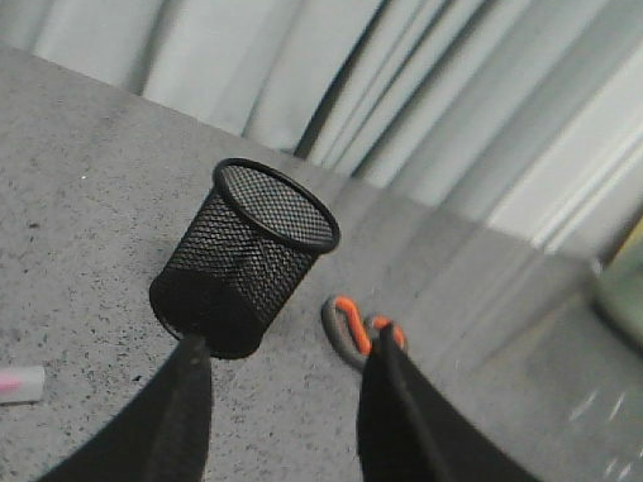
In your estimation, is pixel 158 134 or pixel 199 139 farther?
pixel 199 139

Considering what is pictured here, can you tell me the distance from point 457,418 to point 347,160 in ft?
2.44

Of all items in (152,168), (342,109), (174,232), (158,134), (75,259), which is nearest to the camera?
(75,259)

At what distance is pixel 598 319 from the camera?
920mm

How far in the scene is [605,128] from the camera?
98.9 centimetres

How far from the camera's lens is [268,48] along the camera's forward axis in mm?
659

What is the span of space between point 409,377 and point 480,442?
0.02 metres

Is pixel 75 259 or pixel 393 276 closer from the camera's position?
pixel 75 259

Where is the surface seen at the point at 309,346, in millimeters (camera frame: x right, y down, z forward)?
(-9, 76, 457)

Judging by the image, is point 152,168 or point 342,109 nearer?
point 152,168

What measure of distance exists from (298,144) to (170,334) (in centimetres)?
45.1

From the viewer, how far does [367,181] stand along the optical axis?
853mm

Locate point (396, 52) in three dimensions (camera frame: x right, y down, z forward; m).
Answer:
(0.089, -0.223, 0.732)

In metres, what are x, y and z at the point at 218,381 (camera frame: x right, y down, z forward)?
(-0.061, 0.082, 0.371)

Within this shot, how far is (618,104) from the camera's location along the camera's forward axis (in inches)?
38.00

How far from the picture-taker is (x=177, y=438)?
0.08 meters

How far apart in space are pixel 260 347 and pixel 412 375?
330 mm

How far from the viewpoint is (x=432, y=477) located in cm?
7.4

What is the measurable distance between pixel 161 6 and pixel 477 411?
473mm

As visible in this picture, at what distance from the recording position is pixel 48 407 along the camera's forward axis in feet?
0.96

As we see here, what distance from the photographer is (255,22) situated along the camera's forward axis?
25.01 inches

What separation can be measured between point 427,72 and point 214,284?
0.52m

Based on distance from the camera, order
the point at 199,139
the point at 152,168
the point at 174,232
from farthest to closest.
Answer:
the point at 199,139, the point at 152,168, the point at 174,232
